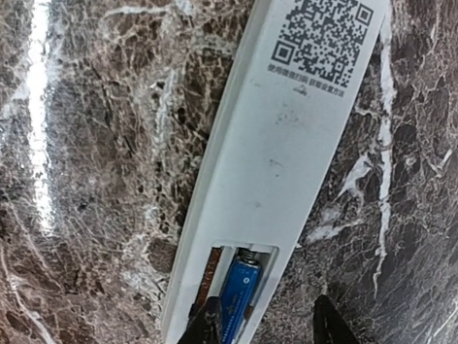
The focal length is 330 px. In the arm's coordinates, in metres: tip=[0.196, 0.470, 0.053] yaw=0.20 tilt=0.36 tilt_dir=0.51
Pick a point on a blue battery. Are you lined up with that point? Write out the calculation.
Blue battery: pixel (244, 272)
Where the gripper would land: (252, 280)
Error right in the picture ~ -0.002 m
Error up in the picture ~ 0.004 m
Picture right, in the arm's axes = (cos(yaw), sin(yaw)) = (cos(0.20), sin(0.20)) = (0.980, 0.199)
Picture up, in the arm's axes = (-sin(yaw), cos(yaw)) = (-0.199, 0.980)
Move = error right * picture right + error up * picture up = -0.002 * (0.980, 0.199) + 0.004 * (-0.199, 0.980) = (-0.003, 0.004) m
Goal = tip + move = (0.196, 0.470) + (-0.003, 0.004) = (0.193, 0.474) m
Length of the move = sqrt((-0.003)**2 + 0.004**2) = 0.005 m
Lined up (within 0.02 m)? 0.005 < 0.02, so yes
